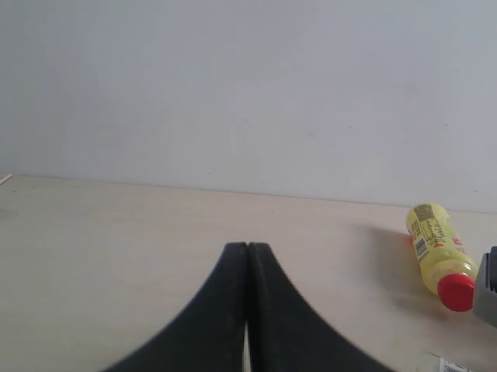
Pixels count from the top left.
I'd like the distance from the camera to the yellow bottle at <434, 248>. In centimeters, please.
48.7
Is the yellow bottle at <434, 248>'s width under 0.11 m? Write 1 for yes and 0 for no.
1
